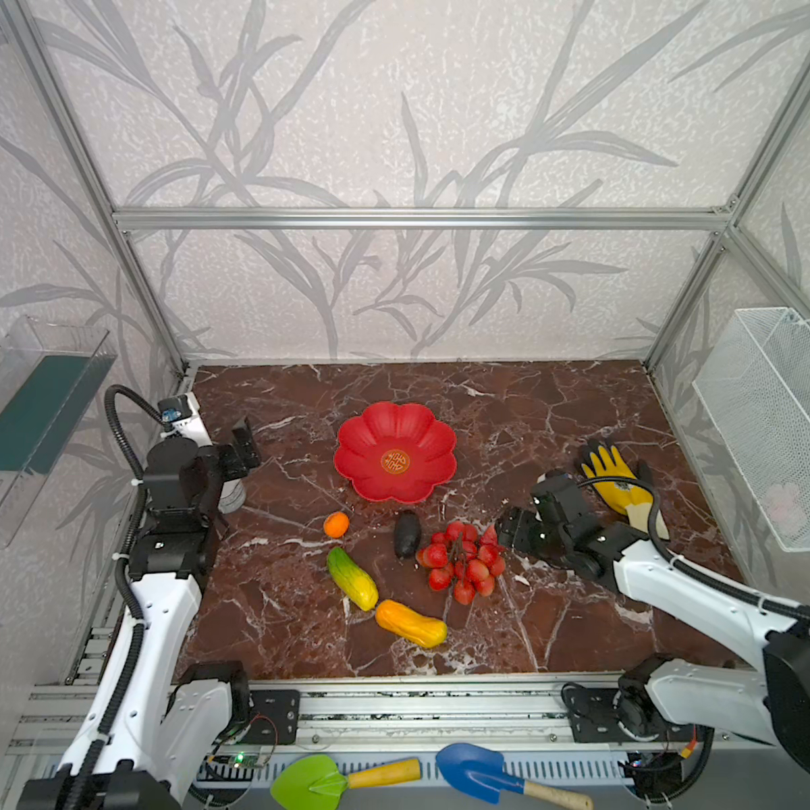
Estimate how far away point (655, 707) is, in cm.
64.0
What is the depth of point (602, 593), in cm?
88.1
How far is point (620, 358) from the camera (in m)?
1.28
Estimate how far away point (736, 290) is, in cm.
99.3
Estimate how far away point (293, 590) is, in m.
0.88
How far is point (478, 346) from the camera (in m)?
1.25
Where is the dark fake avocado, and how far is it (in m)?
(408, 525), 0.926 m
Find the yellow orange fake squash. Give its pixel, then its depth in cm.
(428, 630), 80.0 cm
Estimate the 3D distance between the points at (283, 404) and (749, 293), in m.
0.99
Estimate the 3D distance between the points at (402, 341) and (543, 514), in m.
0.64
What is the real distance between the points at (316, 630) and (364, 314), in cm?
68.7
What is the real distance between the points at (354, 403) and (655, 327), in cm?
75.1
